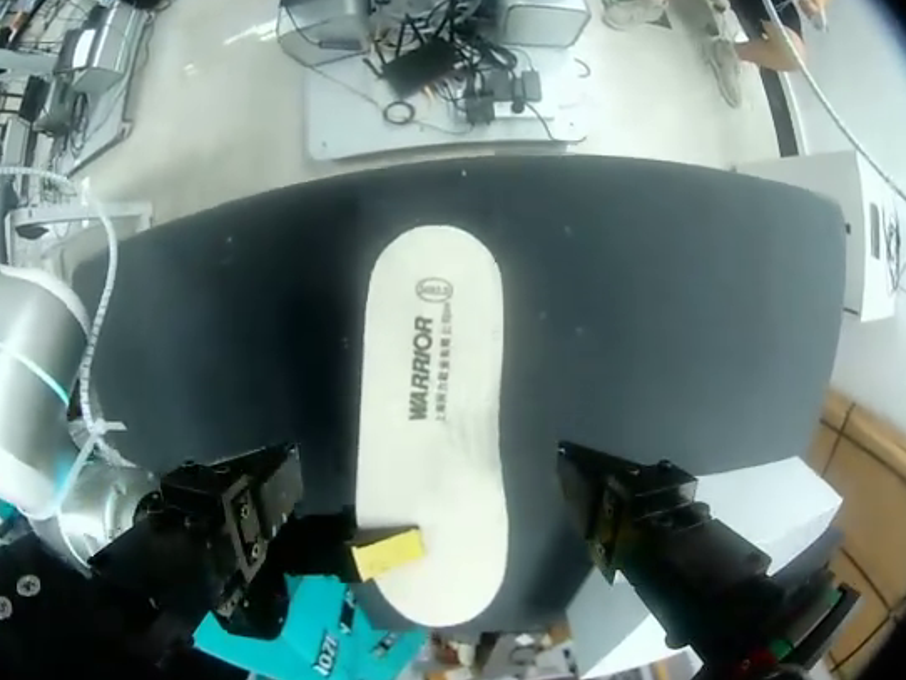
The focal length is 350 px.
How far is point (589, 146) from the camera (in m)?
0.86
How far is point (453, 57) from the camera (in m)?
0.75
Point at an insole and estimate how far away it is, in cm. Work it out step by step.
Location: (432, 475)
Edges: (360, 426), (498, 426)
Span in pixels = 498 - 360 = 138 px
Real span: about 6.9 cm
Distance = focal length * real span / span in pixels = 350 * 6.9 / 138 = 17.5 cm
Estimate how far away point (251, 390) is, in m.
0.34
